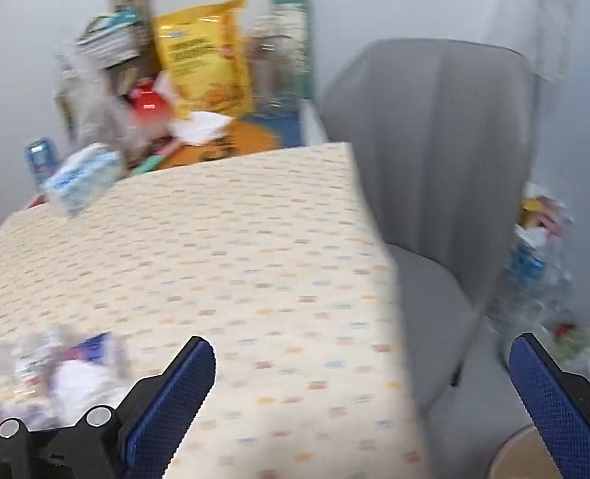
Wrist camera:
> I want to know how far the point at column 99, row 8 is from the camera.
The depth is 783 millimeters.
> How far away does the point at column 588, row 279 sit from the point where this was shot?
Roughly 859 millimeters from the viewpoint.
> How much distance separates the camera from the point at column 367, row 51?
It's about 762 millimeters away.
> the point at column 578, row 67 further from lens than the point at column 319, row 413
Yep.
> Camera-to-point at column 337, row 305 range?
It's about 306 millimeters away.
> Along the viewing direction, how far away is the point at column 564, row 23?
That's 646 millimeters.
